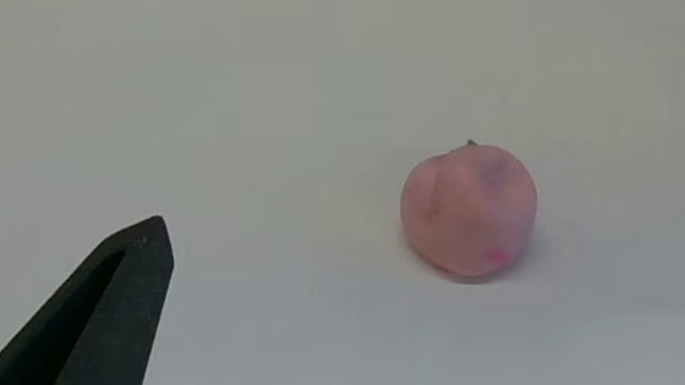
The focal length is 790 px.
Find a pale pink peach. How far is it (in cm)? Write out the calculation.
Position in the image: (470, 194)
Endpoints: (403, 192), (532, 225)
Span in the image = √((532 - 403)² + (225 - 192)²) = 133 px
True span ≈ 6.3 cm
Depth = focal length × true span / span in the image = 790 × 6.3 / 133 = 37.4 cm
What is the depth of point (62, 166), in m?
0.469
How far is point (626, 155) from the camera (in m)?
0.462
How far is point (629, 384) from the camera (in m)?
0.347
